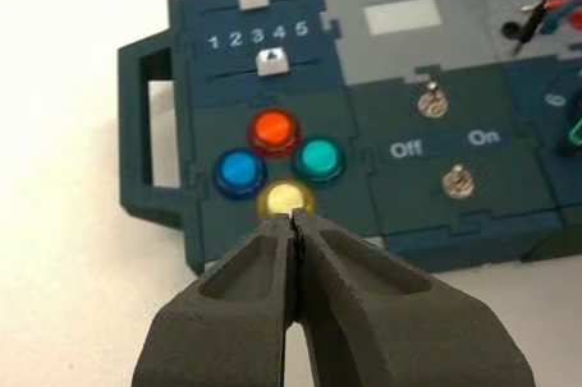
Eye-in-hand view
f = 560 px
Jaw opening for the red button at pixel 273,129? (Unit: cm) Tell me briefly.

The estimated width of the red button at pixel 273,129 is 2.9 centimeters.

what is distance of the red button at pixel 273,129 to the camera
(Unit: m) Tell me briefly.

The red button at pixel 273,129 lies at roughly 0.335 meters from the camera.

